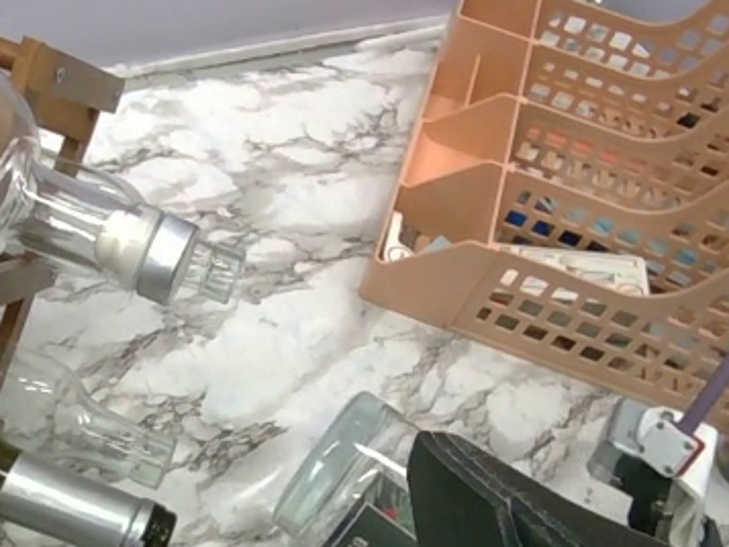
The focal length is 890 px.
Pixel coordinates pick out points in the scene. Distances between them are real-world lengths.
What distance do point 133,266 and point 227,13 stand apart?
50.8 cm

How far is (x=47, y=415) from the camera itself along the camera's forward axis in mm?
480

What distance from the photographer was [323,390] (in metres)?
0.590

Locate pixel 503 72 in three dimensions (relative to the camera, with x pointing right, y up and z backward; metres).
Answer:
(0.107, 0.161, -0.759)

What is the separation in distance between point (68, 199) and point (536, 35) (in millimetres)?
562

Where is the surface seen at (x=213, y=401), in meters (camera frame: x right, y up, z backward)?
(-0.098, -0.082, -0.559)

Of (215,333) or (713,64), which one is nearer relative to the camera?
(215,333)

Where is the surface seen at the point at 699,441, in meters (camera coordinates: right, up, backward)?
(0.140, -0.073, -0.405)

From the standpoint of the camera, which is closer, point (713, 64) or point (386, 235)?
point (386, 235)

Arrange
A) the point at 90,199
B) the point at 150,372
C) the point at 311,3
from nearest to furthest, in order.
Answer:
the point at 90,199
the point at 150,372
the point at 311,3

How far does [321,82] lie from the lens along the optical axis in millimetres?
794

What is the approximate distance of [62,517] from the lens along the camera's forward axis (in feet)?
1.060

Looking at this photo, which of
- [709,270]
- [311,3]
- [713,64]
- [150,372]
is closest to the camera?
[150,372]

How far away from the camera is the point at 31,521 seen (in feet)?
1.063

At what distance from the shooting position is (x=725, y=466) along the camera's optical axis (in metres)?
0.642

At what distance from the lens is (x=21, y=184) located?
1.047 ft

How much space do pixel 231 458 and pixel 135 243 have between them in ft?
0.838

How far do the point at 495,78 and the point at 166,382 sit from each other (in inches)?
15.00

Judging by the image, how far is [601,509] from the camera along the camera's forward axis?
597mm

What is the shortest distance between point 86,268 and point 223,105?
1.436ft

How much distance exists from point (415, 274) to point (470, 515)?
1.634 ft

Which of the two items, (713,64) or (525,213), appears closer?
(525,213)

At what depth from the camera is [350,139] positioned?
2.481 feet
